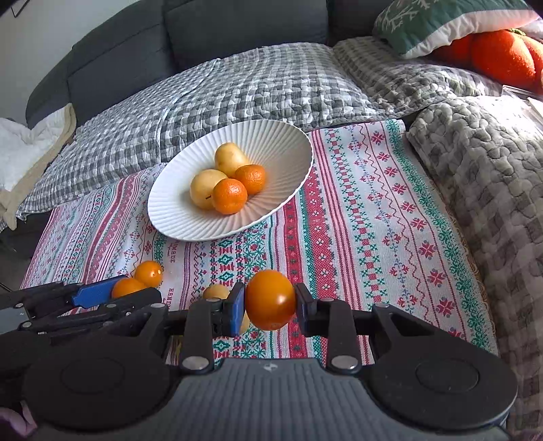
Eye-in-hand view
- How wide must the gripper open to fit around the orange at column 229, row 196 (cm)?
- Approximately 3.6cm.
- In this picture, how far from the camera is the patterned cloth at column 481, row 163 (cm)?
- Roughly 17.9cm from the viewpoint.
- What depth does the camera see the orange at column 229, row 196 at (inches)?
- Looks like 9.9in.
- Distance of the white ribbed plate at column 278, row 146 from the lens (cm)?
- 31.0cm or so.
